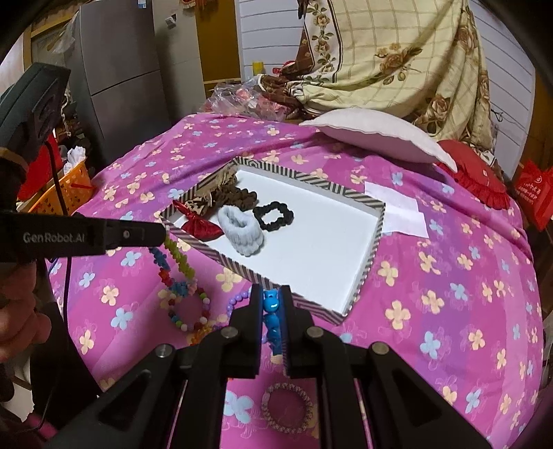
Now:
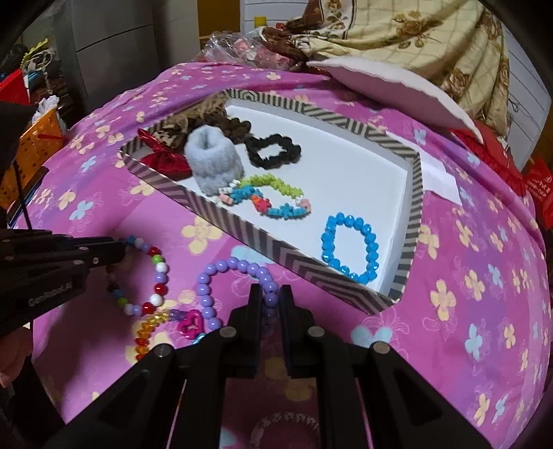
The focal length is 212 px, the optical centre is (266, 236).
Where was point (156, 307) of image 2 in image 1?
[203, 325]
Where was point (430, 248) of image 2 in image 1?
[388, 278]
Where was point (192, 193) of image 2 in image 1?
[222, 255]
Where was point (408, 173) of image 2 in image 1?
[377, 220]
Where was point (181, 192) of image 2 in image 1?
[215, 253]
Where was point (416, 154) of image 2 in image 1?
[383, 204]
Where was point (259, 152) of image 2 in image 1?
[263, 218]
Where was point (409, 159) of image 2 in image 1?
[378, 208]
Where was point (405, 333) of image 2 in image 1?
[363, 337]
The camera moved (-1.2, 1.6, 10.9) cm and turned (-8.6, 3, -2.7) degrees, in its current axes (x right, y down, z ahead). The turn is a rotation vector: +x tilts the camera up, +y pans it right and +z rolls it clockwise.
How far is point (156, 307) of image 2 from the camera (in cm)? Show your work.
Same point in image 1: (203, 325)
Lens distortion: too large to triangulate
Depth ≈ 14.3 cm
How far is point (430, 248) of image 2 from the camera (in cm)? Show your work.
Same point in image 1: (388, 278)
Lens distortion: too large to triangulate
Depth ≈ 17.4 cm
